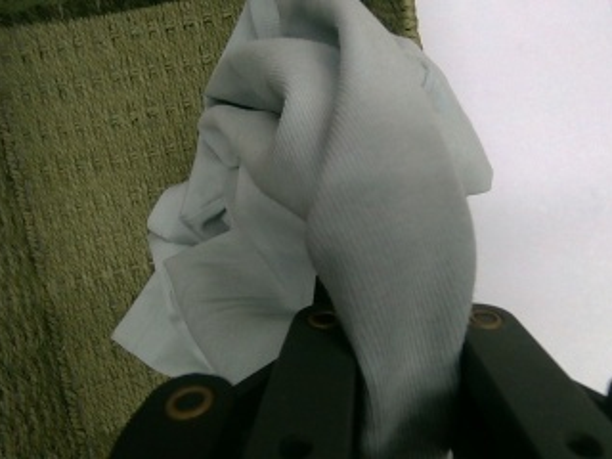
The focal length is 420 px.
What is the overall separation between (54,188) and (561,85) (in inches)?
14.32

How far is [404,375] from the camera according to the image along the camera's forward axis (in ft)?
0.234

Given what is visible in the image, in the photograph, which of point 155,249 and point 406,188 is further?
point 155,249

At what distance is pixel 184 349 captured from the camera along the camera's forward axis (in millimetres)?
280

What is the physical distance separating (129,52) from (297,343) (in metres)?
0.280

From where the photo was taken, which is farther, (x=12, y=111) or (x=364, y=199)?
(x=12, y=111)

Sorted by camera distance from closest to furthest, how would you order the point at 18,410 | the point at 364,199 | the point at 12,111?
the point at 364,199
the point at 18,410
the point at 12,111

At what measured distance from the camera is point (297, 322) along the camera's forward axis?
0.079m

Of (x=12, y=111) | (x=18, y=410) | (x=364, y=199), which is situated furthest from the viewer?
(x=12, y=111)

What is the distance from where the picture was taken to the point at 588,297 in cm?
29.5

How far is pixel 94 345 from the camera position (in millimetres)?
293

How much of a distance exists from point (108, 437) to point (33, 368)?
71 mm

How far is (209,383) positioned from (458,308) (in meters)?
0.044

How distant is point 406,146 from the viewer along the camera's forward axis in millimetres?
77

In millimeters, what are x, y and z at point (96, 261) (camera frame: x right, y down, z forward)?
(-141, 21, 292)

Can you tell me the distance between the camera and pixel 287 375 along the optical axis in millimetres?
64

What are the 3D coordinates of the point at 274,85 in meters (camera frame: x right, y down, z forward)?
(-0.007, -0.033, 0.096)

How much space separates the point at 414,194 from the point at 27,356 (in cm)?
27.9

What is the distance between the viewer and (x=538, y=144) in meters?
0.291

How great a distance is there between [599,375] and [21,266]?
0.413 metres

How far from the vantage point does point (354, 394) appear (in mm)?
61

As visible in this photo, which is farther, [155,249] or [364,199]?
[155,249]

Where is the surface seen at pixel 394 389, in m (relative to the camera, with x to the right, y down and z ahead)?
(0.016, 0.028, 0.071)
